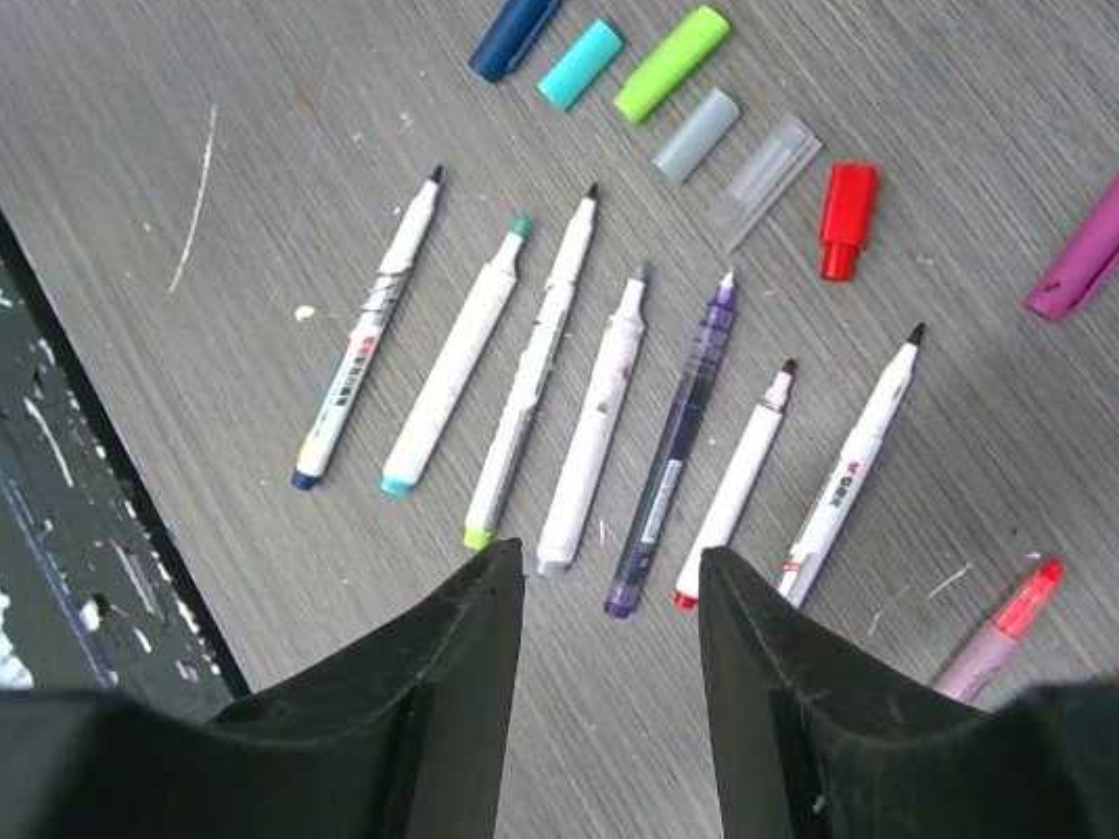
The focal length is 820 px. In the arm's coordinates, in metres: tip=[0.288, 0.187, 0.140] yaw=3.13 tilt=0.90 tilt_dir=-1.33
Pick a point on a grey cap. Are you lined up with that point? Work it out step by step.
Grey cap: at (712, 118)
Going straight down, the gripper lands at: (729, 514)
Offset right in the image ~ -0.004 m
Offset up in the image ~ 0.125 m
Image right, in the arm's axes = (cos(yaw), sin(yaw)) = (cos(3.13), sin(3.13)) = (-1.000, 0.012)
Image up, in the arm's axes = (-sin(yaw), cos(yaw)) = (-0.012, -1.000)
Move = offset right * image right + offset up * image up = -0.004 * (-1.000, 0.012) + 0.125 * (-0.012, -1.000) = (0.003, -0.125) m
Target = tip + move = (0.288, 0.187) + (0.003, -0.125) = (0.291, 0.062) m
Distance to move = sqrt(0.003**2 + (-0.125)**2) = 0.125 m
Lined up (within 0.02 m)? 0.125 >= 0.02, so no
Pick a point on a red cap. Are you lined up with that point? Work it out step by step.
Red cap: at (852, 183)
Going straight down, the gripper lands at: (729, 514)
Offset right in the image ~ 0.039 m
Offset up in the image ~ 0.099 m
Image right, in the arm's axes = (cos(yaw), sin(yaw)) = (cos(3.13), sin(3.13)) = (-1.000, 0.012)
Image up, in the arm's axes = (-sin(yaw), cos(yaw)) = (-0.012, -1.000)
Move = offset right * image right + offset up * image up = 0.039 * (-1.000, 0.012) + 0.099 * (-0.012, -1.000) = (-0.040, -0.099) m
Target = tip + move = (0.288, 0.187) + (-0.040, -0.099) = (0.248, 0.088) m
Distance to move = sqrt((-0.040)**2 + (-0.099)**2) = 0.107 m
Lined up (within 0.02 m)? 0.107 >= 0.02, so no
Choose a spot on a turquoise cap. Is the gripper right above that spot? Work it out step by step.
Turquoise cap: at (597, 47)
Going straight down, the gripper lands at: (729, 514)
Offset right in the image ~ -0.043 m
Offset up in the image ~ 0.154 m
Image right, in the arm's axes = (cos(yaw), sin(yaw)) = (cos(3.13), sin(3.13)) = (-1.000, 0.012)
Image up, in the arm's axes = (-sin(yaw), cos(yaw)) = (-0.012, -1.000)
Move = offset right * image right + offset up * image up = -0.043 * (-1.000, 0.012) + 0.154 * (-0.012, -1.000) = (0.041, -0.155) m
Target = tip + move = (0.288, 0.187) + (0.041, -0.155) = (0.329, 0.032) m
Distance to move = sqrt(0.041**2 + (-0.155)**2) = 0.160 m
Lined up (within 0.02 m)? 0.160 >= 0.02, so no
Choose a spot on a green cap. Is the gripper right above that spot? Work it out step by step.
Green cap: at (699, 34)
Going straight down, the gripper lands at: (729, 514)
Offset right in the image ~ -0.008 m
Offset up in the image ~ 0.151 m
Image right, in the arm's axes = (cos(yaw), sin(yaw)) = (cos(3.13), sin(3.13)) = (-1.000, 0.012)
Image up, in the arm's axes = (-sin(yaw), cos(yaw)) = (-0.012, -1.000)
Move = offset right * image right + offset up * image up = -0.008 * (-1.000, 0.012) + 0.151 * (-0.012, -1.000) = (0.006, -0.151) m
Target = tip + move = (0.288, 0.187) + (0.006, -0.151) = (0.294, 0.036) m
Distance to move = sqrt(0.006**2 + (-0.151)**2) = 0.151 m
Lined up (within 0.02 m)? 0.151 >= 0.02, so no
